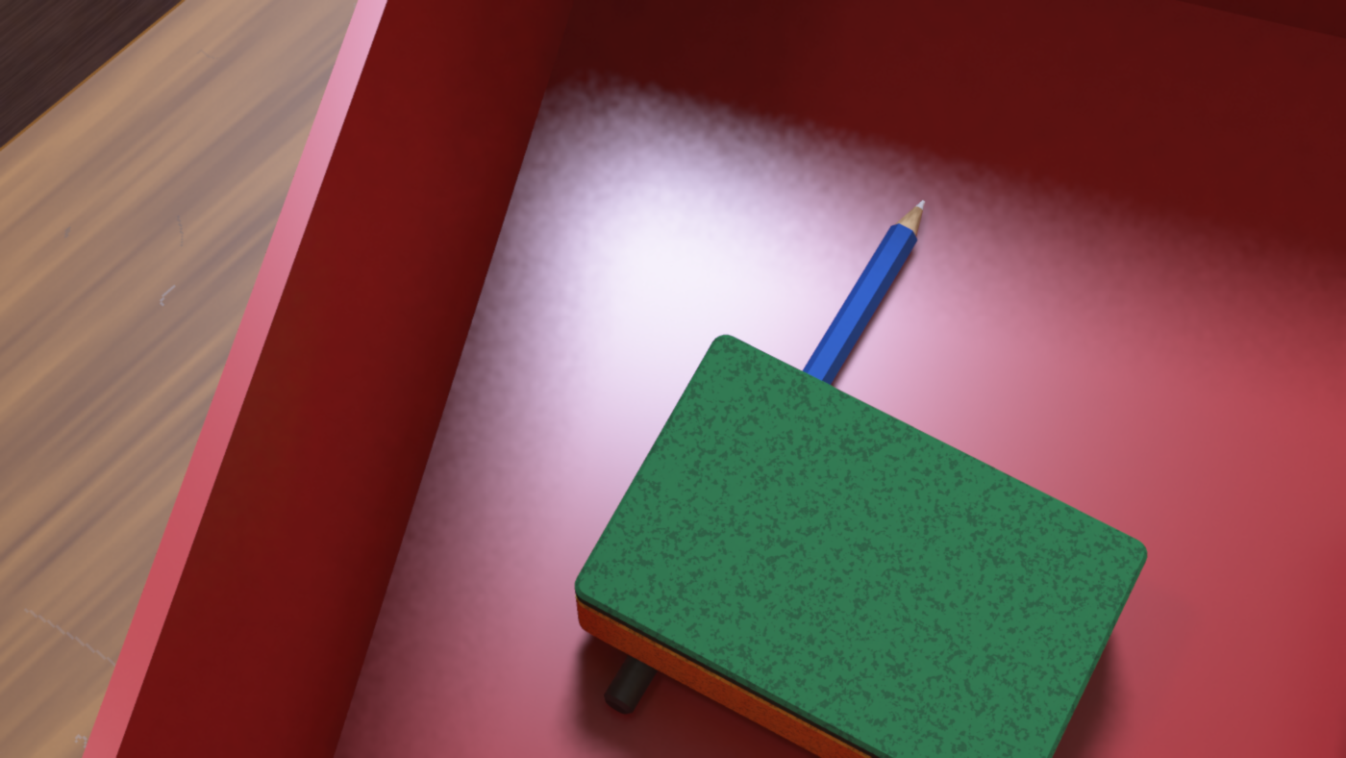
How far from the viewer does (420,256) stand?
44.7cm

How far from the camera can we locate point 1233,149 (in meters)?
0.55

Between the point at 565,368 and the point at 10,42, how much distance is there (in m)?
0.61

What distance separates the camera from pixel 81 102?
552mm

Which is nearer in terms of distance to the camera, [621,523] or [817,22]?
[621,523]

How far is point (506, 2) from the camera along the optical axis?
18.62 inches

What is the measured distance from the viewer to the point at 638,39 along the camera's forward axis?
0.56m

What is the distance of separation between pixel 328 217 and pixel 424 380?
12.4 centimetres

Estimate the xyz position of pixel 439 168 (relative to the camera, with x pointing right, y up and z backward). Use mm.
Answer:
(-47, 43, -445)

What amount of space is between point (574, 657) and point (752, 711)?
0.151ft

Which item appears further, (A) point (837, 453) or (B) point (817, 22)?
(B) point (817, 22)

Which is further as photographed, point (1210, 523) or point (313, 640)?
point (1210, 523)

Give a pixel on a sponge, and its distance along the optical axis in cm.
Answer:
(852, 573), 46.4 cm

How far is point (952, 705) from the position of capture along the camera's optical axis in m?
0.45

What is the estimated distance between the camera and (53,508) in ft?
1.67

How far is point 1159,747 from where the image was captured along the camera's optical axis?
0.49 metres

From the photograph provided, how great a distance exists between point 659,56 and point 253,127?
10.4 cm

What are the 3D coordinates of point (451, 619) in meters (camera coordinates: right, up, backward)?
(-0.051, -0.055, -0.498)
